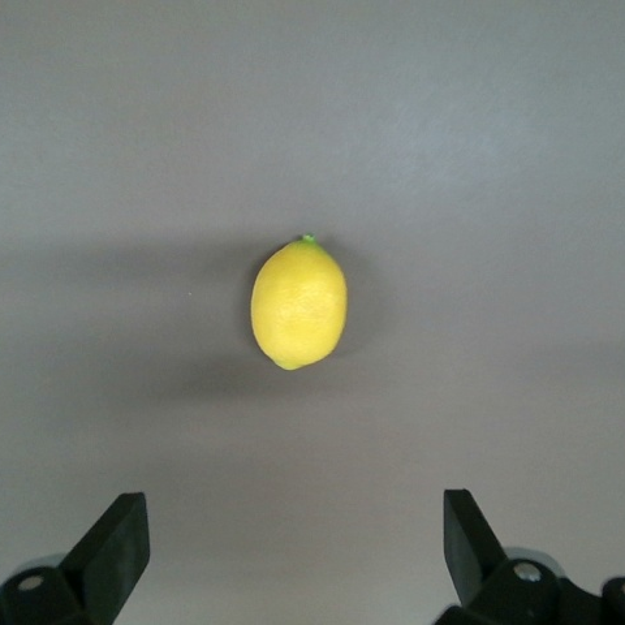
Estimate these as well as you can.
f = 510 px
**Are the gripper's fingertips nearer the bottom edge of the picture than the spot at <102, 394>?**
yes

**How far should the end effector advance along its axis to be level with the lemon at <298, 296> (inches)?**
7.0in

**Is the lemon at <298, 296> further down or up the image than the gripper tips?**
up

